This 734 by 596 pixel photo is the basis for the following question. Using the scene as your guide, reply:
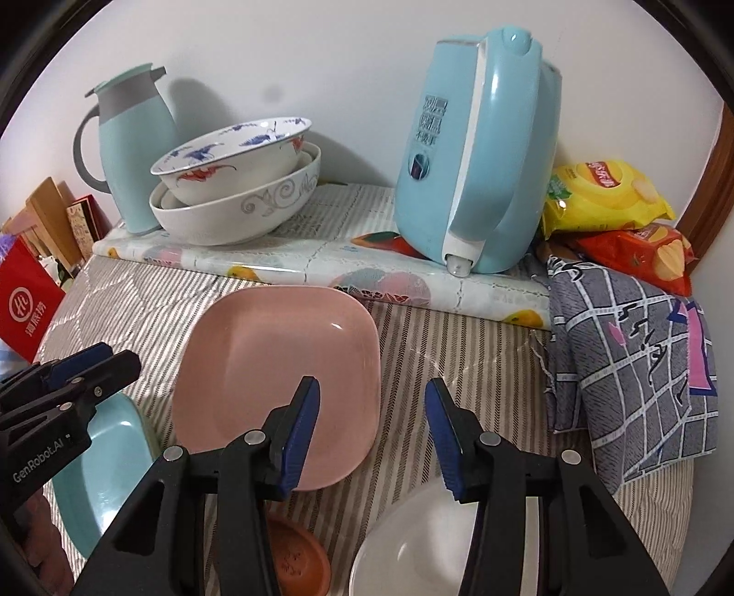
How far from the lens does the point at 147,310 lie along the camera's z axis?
0.23 m

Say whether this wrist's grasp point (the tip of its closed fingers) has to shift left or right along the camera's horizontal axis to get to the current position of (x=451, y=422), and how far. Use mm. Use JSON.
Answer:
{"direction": "right", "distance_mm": 24}

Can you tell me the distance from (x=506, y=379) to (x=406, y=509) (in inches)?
5.33

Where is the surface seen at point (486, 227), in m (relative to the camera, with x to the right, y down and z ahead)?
(0.072, -0.054, 0.164)

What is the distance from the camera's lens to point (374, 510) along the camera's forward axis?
5.77 inches

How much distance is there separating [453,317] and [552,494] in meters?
0.18

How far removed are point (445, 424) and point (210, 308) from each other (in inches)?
7.46

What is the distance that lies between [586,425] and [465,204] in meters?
0.18

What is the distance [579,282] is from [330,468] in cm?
21.8

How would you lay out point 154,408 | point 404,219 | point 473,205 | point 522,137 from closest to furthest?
1. point 522,137
2. point 473,205
3. point 154,408
4. point 404,219

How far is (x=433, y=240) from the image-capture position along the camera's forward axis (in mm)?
232

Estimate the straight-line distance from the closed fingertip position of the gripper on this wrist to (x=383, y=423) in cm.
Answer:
6.5

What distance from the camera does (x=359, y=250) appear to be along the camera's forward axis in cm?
24.6

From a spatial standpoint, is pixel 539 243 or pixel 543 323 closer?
pixel 543 323

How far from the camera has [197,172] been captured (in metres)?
0.18

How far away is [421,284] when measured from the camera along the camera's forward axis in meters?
0.21

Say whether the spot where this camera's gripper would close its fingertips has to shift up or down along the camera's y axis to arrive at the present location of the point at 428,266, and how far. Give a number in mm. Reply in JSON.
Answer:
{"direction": "up", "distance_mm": 75}

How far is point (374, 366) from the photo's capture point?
7.32 inches

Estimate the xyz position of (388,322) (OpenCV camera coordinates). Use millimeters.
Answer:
(13, 8, 227)

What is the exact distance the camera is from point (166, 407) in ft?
0.57

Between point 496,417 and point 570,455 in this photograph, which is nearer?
point 570,455

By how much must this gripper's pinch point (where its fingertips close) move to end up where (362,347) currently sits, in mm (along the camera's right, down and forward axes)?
(-9, -10, 79)

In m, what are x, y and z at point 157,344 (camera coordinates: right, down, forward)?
(-0.203, 0.030, 0.208)

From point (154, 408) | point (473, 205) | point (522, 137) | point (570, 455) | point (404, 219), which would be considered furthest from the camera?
point (404, 219)

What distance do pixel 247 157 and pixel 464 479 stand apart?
246mm

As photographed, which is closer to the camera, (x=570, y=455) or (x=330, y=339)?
(x=570, y=455)

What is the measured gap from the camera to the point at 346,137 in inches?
12.14
